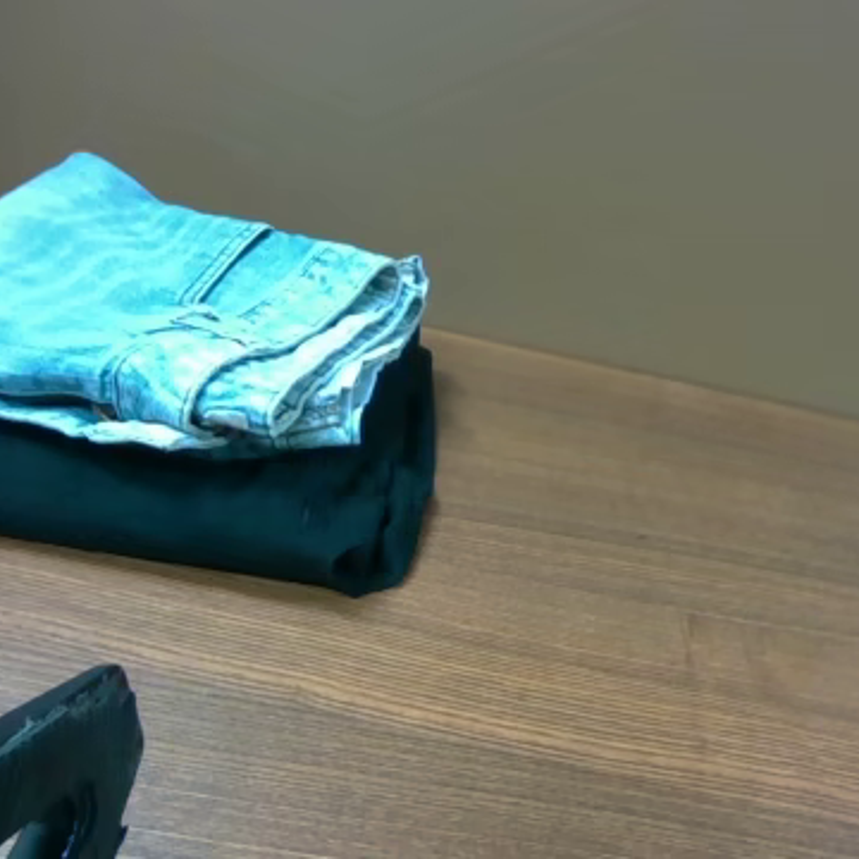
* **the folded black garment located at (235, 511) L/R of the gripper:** left
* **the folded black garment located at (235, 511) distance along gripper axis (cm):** 21
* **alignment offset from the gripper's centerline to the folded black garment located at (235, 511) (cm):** left: 12, down: 11
